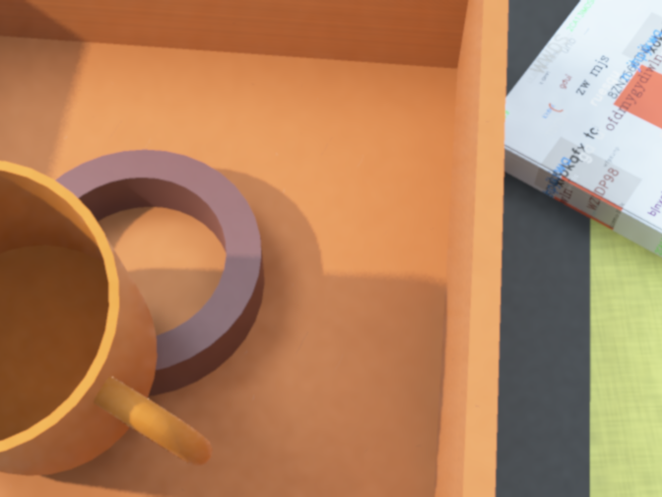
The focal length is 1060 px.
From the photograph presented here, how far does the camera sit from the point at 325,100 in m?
0.499

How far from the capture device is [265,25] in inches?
19.45

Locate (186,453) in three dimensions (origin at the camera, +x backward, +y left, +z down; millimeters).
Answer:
(-330, 45, 64)

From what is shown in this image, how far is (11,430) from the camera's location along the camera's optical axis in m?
0.394

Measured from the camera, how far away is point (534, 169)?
0.468 m

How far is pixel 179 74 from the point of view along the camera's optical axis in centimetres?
50.7

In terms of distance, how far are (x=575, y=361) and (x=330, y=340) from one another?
100mm

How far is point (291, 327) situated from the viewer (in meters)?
0.442

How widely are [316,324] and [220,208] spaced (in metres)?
0.063

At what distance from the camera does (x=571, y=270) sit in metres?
0.458

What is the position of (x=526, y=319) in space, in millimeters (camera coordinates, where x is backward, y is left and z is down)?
(-447, -82, 29)

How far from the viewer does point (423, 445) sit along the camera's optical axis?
0.417 meters

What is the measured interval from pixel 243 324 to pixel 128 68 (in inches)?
6.13

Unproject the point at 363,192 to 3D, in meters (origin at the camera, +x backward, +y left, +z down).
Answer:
(-0.474, -0.014, -0.025)

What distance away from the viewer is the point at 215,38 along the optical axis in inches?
19.92
